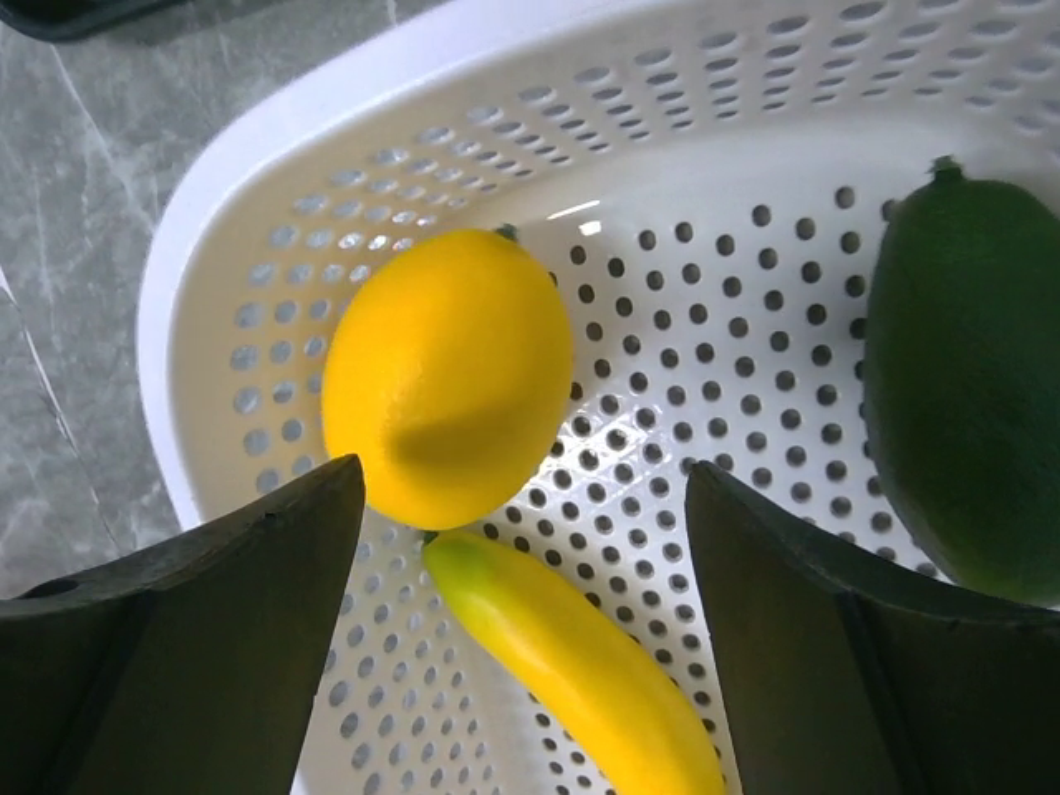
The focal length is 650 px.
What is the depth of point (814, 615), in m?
0.077
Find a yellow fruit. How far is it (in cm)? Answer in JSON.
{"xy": [451, 360], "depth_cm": 15.8}
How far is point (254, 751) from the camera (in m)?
0.096
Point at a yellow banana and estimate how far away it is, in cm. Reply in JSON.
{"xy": [602, 686], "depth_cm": 20.3}
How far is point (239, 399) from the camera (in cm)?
16.8
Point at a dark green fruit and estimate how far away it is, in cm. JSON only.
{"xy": [963, 343], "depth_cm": 13.1}
